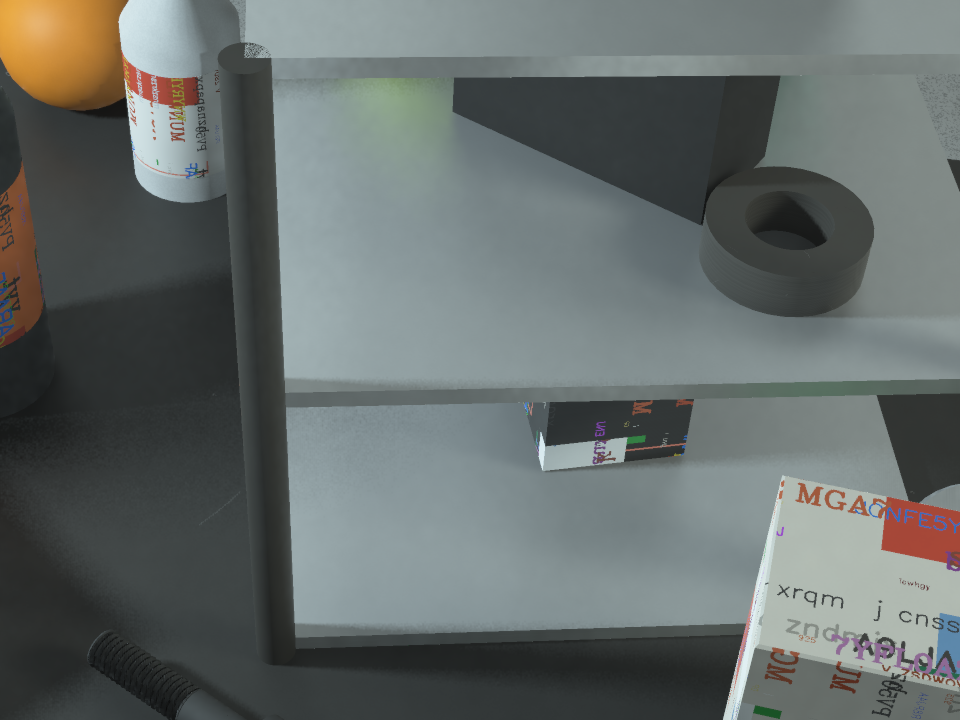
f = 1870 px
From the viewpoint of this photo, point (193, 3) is 33 inches away.
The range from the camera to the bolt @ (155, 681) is 27 inches.
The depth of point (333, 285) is 26 inches.
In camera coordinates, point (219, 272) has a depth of 34 inches.
